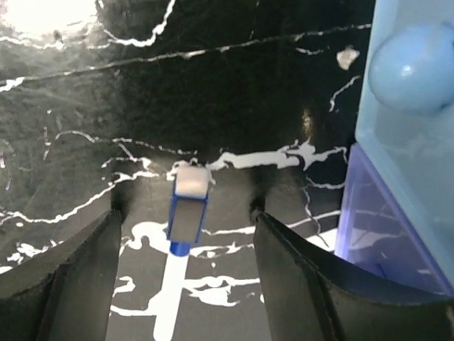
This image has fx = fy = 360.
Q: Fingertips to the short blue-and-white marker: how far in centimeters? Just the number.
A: 1.4
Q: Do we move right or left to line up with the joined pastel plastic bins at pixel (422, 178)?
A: right
